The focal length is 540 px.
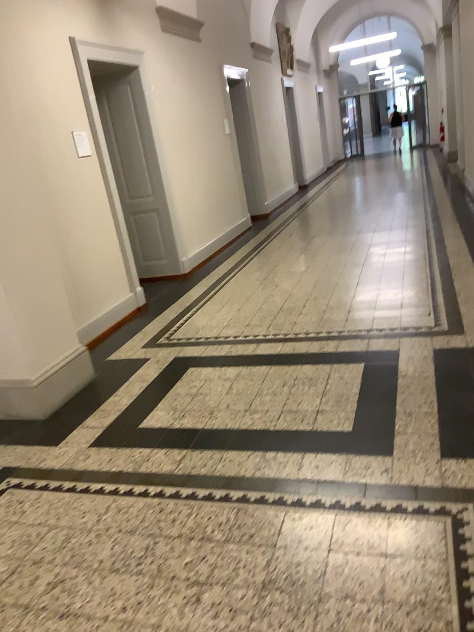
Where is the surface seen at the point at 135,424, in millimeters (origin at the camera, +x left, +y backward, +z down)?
(587, -3123, 628)

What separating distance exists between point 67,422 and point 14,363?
19.6 inches

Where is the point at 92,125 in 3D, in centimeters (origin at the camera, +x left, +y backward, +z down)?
(130, -487, -172)

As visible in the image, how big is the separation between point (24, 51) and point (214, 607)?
13.1ft

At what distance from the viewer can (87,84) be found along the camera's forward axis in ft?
16.0

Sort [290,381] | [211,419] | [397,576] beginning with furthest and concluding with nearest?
[290,381], [211,419], [397,576]

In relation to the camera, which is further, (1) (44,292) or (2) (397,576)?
(1) (44,292)

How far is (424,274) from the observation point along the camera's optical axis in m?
4.88

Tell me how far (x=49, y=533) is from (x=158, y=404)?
1.15 m

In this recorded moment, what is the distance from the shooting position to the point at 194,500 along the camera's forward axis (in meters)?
2.38

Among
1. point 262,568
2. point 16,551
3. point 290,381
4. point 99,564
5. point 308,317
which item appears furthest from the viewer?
point 308,317

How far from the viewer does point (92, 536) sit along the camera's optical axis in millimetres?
2250

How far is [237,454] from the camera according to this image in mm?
2658

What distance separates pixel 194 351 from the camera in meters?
4.12

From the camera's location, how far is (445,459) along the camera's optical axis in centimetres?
236

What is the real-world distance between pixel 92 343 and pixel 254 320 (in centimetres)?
141

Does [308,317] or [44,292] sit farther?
[308,317]

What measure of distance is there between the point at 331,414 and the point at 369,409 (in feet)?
0.67

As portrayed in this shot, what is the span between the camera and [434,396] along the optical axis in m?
2.88

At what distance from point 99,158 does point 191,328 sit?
5.87 ft

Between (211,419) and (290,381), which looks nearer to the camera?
(211,419)

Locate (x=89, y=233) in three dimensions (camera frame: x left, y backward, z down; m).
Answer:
(1.29, -4.74, -0.72)

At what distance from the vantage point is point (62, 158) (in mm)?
4492
